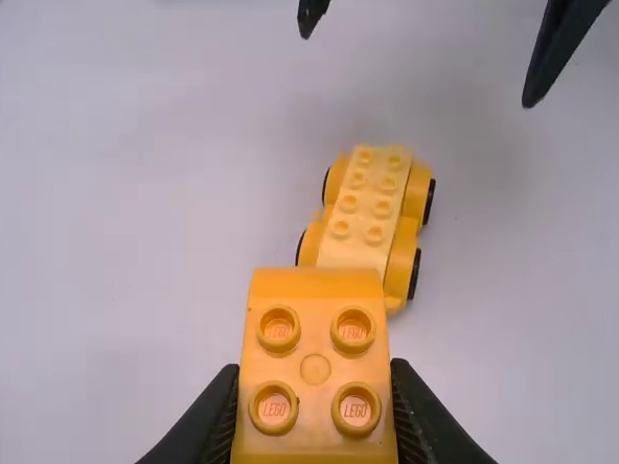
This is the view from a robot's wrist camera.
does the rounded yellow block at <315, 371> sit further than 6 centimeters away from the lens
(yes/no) yes
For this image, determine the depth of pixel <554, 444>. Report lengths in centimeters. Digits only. 17.1
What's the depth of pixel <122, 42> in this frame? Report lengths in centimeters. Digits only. 40.3
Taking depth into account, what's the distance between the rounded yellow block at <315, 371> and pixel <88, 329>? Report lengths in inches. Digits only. 7.4
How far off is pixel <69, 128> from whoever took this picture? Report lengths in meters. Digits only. 0.334
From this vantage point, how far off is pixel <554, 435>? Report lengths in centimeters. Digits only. 17.2
